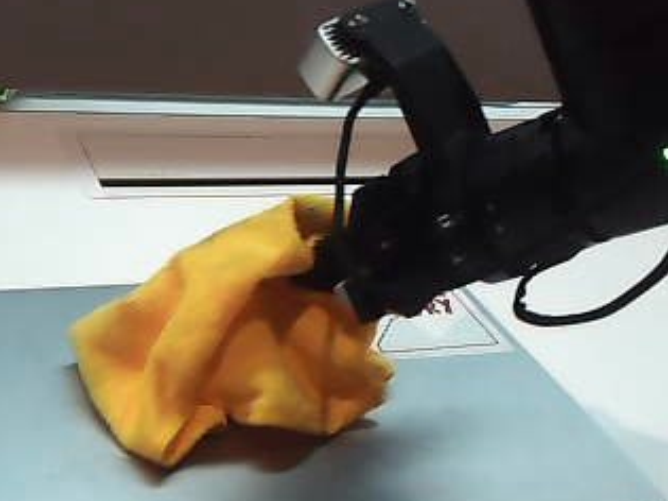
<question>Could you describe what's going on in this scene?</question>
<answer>A black robotic arm reaches in from the right and holds a bunched-up yellow cloth over a table. The table is white with a blue-grey mat on it, and a small metallic device with a dark cable is mounted on top of the arm. The area behind the table is dark brown.</answer>
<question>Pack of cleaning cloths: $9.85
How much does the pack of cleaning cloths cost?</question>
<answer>The pack of cleaning cloths costs $9.85.</answer>
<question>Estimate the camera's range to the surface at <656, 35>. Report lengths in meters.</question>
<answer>0.341 meters</answer>
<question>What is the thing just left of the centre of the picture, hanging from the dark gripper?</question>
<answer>A crumpled yellow cloth</answer>
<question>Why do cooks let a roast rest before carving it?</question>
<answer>Resting lets the juices settle back into the meat so that less runs out when it's cut.</answer>
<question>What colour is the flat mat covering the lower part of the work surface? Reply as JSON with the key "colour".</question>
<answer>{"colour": "blue-grey"}</answer>
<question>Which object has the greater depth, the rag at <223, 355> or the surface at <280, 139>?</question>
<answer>The surface at <280, 139></answer>
